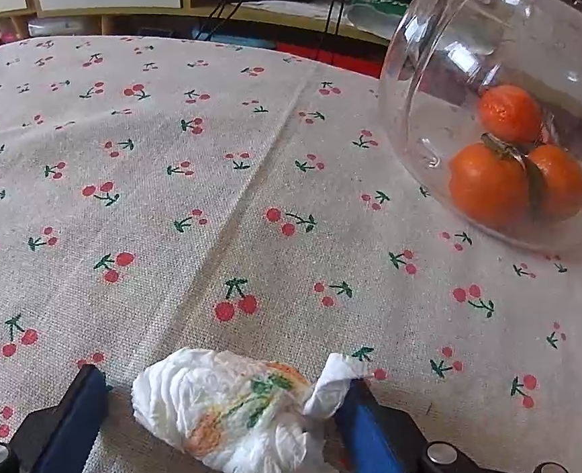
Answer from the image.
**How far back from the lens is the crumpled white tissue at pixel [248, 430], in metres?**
Estimated at 0.089 metres.

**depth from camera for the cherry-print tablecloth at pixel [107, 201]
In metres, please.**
Its depth is about 0.157 metres.

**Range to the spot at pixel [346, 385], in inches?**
Roughly 3.7 inches from the viewpoint.

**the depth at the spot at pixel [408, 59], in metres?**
The spot at pixel [408, 59] sits about 0.122 metres away.

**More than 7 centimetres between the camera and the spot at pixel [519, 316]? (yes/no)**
Yes

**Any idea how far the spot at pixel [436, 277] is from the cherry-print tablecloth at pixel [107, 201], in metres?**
~0.135 metres

